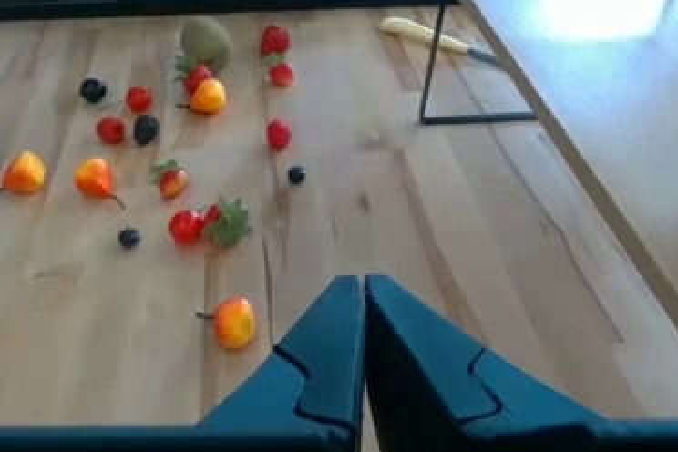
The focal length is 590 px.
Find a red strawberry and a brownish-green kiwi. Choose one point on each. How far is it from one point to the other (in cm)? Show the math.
Red strawberry: pixel (274, 42), depth ~ 64.2 cm
Brownish-green kiwi: pixel (205, 42), depth ~ 61.0 cm
Difference across the image ~ 7.0 cm
Depth difference = 64.2 - 61.0 = 3.2 cm
Straight-line distance = sqrt(difference across the image**2 + depth difference**2) = sqrt(7.0**2 + 3.2**2) = 7.7 cm
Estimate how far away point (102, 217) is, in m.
0.464
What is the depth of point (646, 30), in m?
0.402
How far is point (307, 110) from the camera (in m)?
0.580
